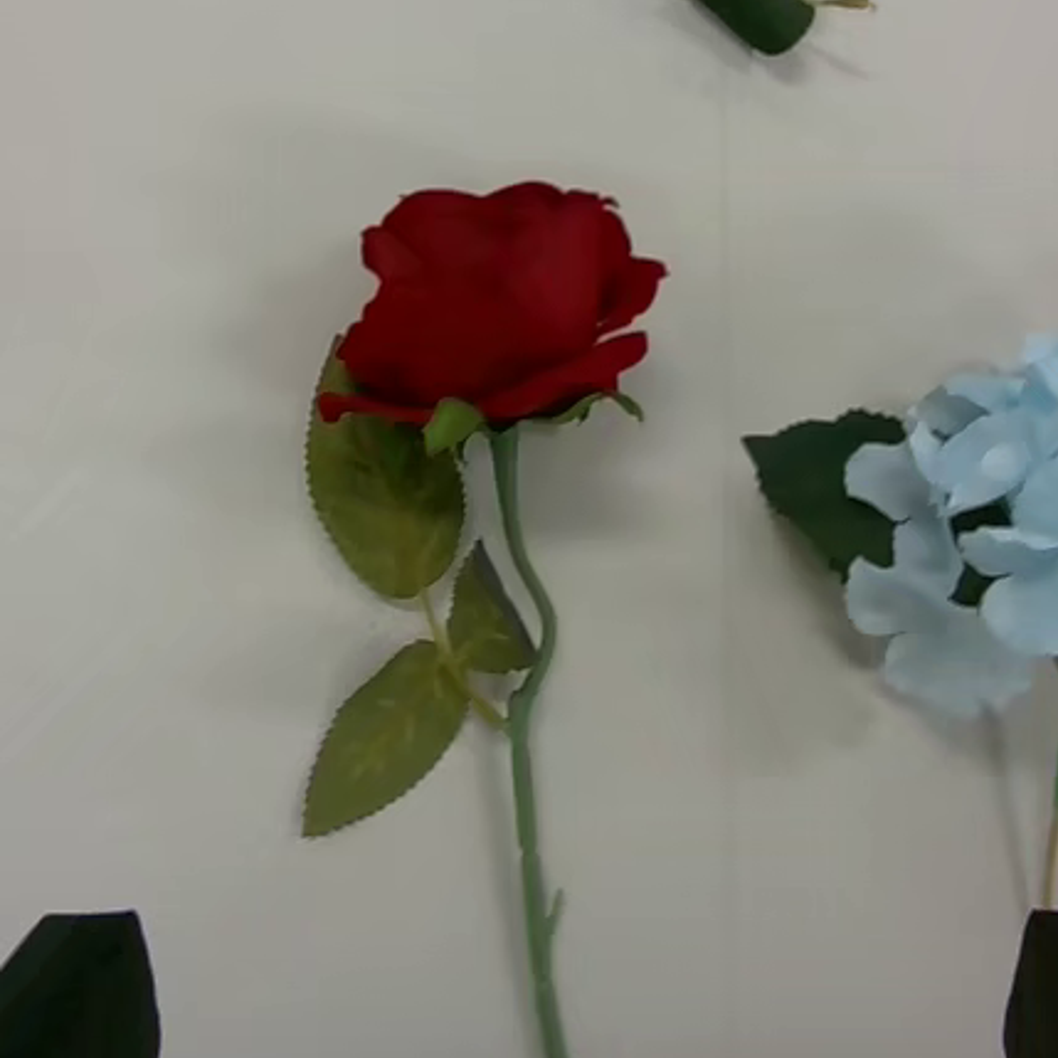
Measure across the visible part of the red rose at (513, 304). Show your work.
Physical size ≈ 7.1 cm
Endpoints: (374, 300), (647, 308)
Size in the image = √((647 - 374)² + (308 - 300)²) = 273 px
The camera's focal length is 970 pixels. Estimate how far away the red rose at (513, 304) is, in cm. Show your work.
Depth = focal length × physical size / size in the image = 970 × 7.1 / 273 = 25.2 cm
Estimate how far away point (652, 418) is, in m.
0.31
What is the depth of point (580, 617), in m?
0.29
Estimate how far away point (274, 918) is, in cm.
25.3
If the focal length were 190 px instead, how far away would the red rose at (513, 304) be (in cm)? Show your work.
Depth = focal length × physical size / size in the image = 190 × 7.1 / 273 = 4.9 cm
